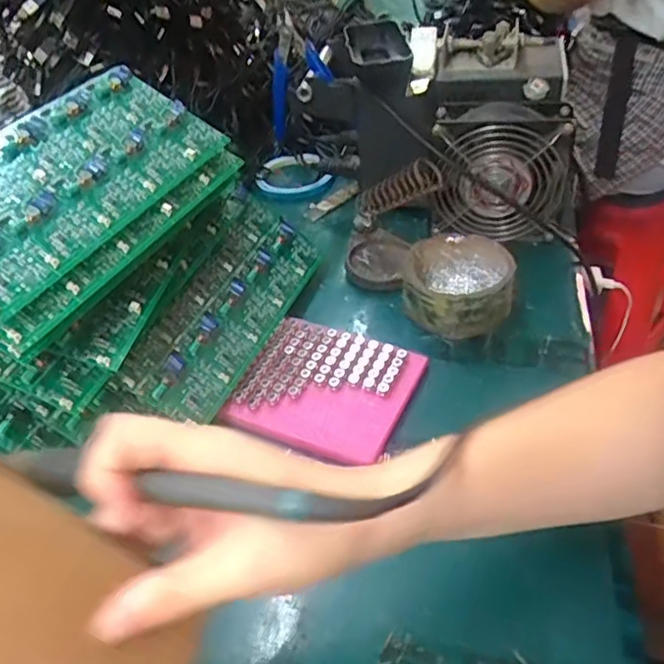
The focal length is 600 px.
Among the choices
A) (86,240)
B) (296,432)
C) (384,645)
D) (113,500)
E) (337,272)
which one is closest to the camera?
(113,500)

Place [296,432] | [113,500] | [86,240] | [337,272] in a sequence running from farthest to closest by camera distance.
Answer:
1. [337,272]
2. [296,432]
3. [86,240]
4. [113,500]

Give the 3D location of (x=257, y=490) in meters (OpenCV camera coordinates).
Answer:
(-0.029, 0.060, 0.230)

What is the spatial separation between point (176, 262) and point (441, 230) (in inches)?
10.22

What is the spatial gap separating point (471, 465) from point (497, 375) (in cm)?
18.7

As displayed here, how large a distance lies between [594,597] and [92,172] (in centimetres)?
40.2

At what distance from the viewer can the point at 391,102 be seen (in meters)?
0.503

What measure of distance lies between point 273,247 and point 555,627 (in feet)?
1.150

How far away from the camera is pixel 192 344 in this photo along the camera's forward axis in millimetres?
442

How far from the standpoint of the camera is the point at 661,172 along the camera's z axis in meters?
1.012

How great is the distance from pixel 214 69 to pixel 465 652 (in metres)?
0.574

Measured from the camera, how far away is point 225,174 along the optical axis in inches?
17.83

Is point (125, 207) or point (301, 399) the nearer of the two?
point (125, 207)

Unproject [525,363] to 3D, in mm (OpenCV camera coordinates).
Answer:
(148, 24, 462)

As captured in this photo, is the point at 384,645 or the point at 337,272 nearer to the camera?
the point at 384,645

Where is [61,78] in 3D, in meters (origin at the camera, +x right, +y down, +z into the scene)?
(-0.281, -0.262, 0.624)

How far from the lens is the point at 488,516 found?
29.1 centimetres

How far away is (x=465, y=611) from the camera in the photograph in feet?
1.096

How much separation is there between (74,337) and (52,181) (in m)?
0.101

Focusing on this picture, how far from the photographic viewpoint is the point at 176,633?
23.1cm

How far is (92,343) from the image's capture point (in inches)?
15.20

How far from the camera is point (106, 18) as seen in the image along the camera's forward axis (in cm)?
58.3

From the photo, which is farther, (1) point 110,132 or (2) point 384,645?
(1) point 110,132
